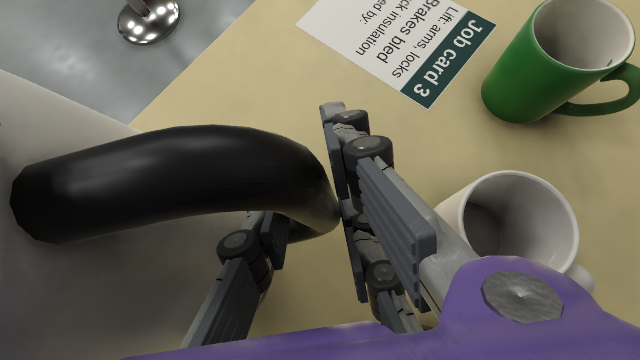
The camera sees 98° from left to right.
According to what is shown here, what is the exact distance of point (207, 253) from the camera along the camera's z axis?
0.456 feet

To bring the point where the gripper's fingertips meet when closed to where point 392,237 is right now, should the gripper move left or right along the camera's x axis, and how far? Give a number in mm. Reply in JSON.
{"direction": "right", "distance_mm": 19}

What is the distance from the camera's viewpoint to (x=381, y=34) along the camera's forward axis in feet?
1.170

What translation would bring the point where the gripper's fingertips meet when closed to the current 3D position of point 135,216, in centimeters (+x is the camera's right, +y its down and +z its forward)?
(-4.0, 0.5, -8.1)

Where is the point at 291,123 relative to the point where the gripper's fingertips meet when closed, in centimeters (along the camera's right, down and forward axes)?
(-3.0, -7.2, 18.8)

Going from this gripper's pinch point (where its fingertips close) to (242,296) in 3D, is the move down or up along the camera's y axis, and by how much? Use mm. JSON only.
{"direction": "down", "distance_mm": 33}

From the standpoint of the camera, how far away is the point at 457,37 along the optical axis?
346 mm

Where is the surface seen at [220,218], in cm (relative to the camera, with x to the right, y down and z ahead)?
(-5.6, 2.2, 15.6)

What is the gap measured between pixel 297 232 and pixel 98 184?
138mm

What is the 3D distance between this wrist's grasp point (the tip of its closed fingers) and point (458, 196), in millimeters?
130

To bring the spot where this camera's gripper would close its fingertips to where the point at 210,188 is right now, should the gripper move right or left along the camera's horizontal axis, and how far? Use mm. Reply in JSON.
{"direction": "left", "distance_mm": 22}

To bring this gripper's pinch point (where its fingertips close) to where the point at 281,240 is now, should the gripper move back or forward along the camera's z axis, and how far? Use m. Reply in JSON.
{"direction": "back", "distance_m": 0.032}

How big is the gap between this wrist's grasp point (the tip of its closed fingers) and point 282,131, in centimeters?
20.1

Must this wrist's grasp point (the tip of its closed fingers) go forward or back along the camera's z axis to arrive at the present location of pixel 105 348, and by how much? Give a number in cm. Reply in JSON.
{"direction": "back", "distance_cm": 5.2}

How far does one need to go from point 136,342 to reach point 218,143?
0.096 metres

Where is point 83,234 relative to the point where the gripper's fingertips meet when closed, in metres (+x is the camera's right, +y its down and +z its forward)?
(-0.056, 0.010, -0.076)

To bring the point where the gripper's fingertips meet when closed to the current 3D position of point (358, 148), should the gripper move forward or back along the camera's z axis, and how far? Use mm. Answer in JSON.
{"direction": "back", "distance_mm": 66}

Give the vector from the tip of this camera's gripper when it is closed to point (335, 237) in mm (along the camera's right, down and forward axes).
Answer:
(21, 57, 149)

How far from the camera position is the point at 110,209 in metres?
0.065

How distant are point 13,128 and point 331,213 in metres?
0.107
